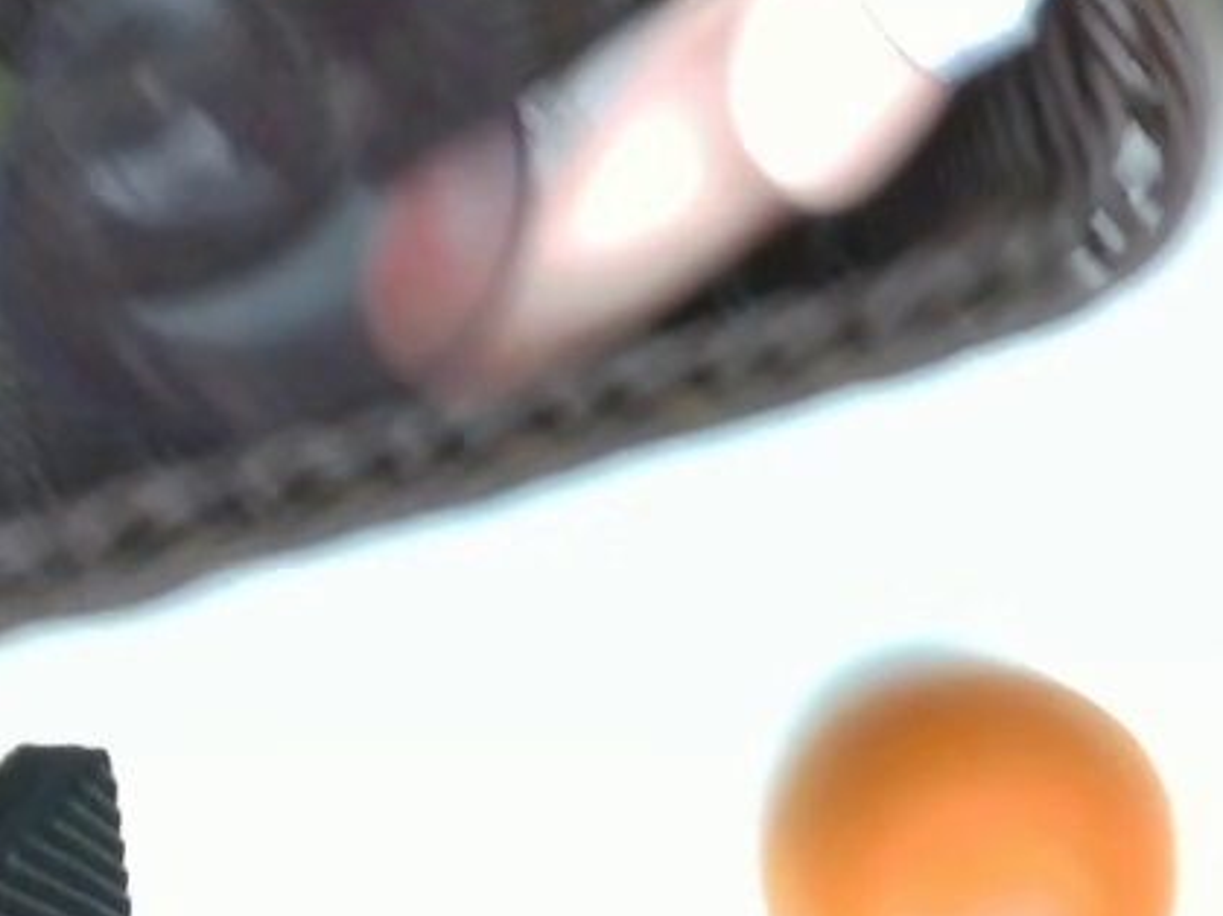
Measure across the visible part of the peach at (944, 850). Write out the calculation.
Physical size ≈ 6.1 cm
Edges: (763, 850), (1171, 850)
Size in the image = 1171 − 763 = 408 px
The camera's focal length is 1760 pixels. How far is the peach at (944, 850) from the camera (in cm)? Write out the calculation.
Distance from the camera = focal length × physical size / size in the image = 1760 × 6.1 / 408 = 26.3 cm
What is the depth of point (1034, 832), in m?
0.252
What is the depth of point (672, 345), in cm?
21.4
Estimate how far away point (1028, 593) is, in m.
0.302
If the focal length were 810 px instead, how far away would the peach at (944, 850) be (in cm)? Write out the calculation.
Distance from the camera = focal length × physical size / size in the image = 810 × 6.1 / 408 = 12.1 cm
